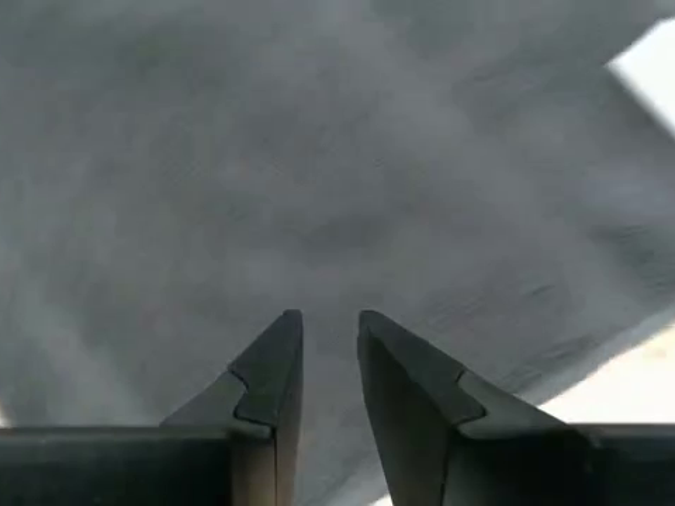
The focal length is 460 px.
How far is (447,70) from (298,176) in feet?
0.267

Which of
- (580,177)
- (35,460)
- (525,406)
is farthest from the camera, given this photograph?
(580,177)

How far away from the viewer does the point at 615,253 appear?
203 mm

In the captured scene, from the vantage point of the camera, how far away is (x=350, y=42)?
21.3cm

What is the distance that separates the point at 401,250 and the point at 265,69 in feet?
0.354

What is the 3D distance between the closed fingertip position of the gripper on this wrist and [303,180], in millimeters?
120

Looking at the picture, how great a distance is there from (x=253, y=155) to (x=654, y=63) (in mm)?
174

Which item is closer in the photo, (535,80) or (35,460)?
(35,460)

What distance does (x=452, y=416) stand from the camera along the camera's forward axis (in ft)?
0.203

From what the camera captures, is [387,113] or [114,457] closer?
[114,457]

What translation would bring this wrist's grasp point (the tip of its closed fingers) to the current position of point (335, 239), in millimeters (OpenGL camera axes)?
(-1, 25, -104)

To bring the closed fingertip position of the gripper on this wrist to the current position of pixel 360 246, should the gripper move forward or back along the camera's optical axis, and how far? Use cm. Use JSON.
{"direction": "forward", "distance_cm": 10.3}

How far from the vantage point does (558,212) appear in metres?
0.206

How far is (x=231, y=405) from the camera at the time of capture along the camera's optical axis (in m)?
0.061

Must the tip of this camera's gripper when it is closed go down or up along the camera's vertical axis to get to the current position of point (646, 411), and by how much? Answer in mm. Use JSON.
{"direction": "down", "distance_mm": 49}

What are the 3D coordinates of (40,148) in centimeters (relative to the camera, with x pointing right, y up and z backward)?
(-15.8, 5.6, -22.7)

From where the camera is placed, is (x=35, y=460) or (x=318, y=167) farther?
(x=318, y=167)

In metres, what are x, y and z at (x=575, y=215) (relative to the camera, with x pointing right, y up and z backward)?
(0.101, 0.016, -0.205)

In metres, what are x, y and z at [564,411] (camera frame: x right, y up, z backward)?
(0.098, -0.069, -0.209)

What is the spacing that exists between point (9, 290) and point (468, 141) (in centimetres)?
24.9

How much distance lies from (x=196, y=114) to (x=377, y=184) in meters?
0.095

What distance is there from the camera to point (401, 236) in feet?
0.691

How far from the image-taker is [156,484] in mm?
34

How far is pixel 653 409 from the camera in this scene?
20.7cm

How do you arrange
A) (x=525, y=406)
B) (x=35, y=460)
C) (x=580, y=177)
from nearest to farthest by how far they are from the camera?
(x=35, y=460) < (x=525, y=406) < (x=580, y=177)

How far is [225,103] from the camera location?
8.60 inches
